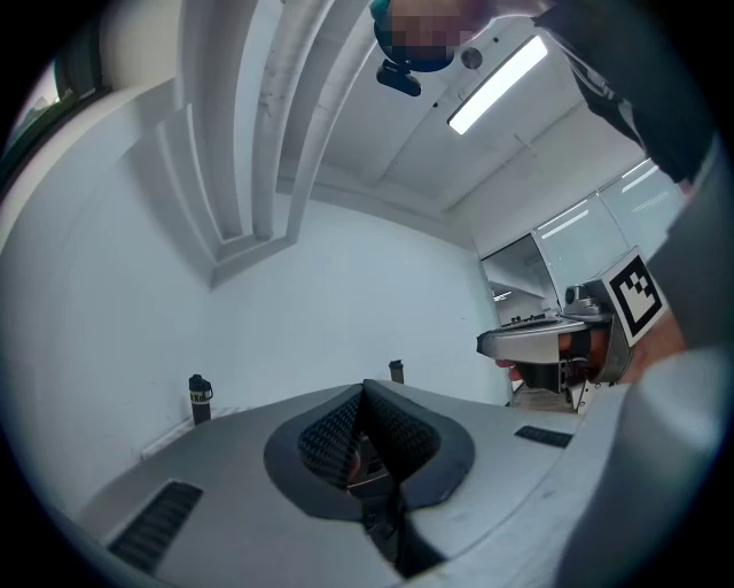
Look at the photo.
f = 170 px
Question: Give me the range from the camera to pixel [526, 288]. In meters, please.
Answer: Maybe 3.652 m.

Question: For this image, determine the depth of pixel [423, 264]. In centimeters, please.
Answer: Looks like 191.9 cm.

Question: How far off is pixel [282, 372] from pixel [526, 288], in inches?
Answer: approx 216.4 in

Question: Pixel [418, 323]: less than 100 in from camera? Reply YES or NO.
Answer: YES

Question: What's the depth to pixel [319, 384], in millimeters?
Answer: Roughly 1040 mm.

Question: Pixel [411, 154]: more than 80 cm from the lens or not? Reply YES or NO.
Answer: YES

